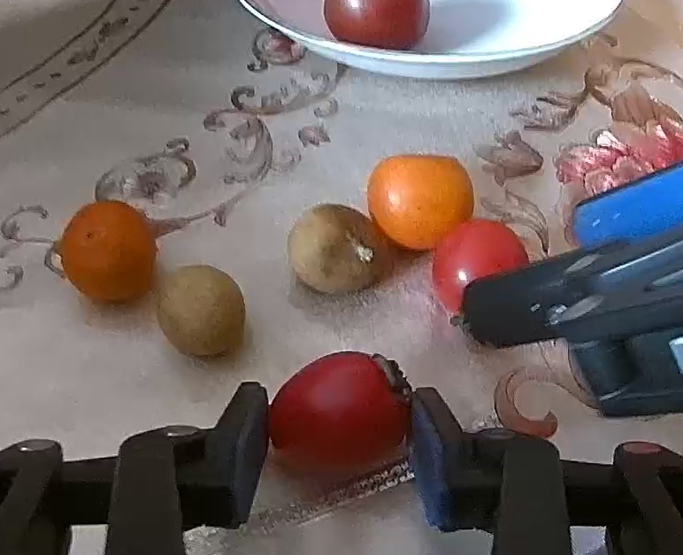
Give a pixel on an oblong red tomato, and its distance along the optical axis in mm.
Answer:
(338,410), 141 mm

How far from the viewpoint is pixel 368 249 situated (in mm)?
192

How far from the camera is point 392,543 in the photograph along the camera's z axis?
15.4 cm

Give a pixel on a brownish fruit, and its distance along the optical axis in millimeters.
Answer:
[333,249], 190 millimeters

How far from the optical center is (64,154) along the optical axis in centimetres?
24.5

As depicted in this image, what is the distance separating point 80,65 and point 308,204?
0.146 m

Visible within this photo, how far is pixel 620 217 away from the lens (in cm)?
17.2

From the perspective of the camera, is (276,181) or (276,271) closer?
(276,271)

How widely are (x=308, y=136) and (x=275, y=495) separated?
0.140 metres

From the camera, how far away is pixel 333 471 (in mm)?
147

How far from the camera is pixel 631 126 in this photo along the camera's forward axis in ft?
0.808

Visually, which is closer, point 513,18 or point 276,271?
point 276,271

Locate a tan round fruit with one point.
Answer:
[201, 311]

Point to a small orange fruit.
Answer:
(108,250)

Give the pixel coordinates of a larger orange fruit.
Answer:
(420, 200)

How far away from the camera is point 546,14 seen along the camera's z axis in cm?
28.2

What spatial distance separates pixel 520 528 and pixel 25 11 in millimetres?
351

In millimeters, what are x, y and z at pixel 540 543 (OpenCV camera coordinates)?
(24, 32, 72)

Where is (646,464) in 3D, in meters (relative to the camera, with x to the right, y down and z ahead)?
(0.047, 0.029, 0.091)

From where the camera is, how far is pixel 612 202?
0.173 metres

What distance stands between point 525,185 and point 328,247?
83 mm

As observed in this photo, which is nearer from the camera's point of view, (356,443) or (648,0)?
(356,443)
